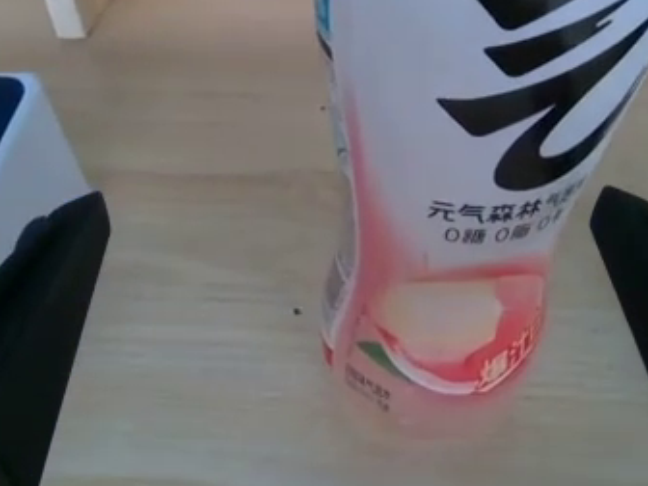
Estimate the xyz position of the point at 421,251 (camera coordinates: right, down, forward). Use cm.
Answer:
(2.0, 0.2, 13.3)

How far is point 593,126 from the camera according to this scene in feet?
0.366

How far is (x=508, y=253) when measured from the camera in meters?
0.135

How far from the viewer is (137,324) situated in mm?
218

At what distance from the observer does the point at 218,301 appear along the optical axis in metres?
0.222

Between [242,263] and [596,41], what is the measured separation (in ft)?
0.517

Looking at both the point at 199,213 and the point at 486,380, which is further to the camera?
the point at 199,213

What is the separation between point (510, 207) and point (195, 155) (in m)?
0.176

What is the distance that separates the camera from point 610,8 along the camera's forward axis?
93 millimetres

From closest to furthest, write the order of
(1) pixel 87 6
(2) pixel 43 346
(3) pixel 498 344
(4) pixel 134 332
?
1. (2) pixel 43 346
2. (3) pixel 498 344
3. (4) pixel 134 332
4. (1) pixel 87 6

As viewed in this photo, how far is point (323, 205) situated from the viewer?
24.6 cm

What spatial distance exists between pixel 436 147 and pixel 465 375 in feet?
0.234

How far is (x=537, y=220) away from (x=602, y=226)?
0.012 metres

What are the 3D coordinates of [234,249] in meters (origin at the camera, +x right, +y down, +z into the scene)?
(-0.034, 0.003, 0.236)

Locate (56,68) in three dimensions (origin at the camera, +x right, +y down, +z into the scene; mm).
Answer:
(-137, -90, 317)

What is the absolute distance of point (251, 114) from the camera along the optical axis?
28.3 centimetres

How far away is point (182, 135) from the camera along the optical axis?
277 millimetres

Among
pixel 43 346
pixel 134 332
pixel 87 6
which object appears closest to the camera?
pixel 43 346

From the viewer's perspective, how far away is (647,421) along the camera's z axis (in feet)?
0.623

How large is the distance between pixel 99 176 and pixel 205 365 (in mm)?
108

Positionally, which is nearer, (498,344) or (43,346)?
(43,346)

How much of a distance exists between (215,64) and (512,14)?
0.241m
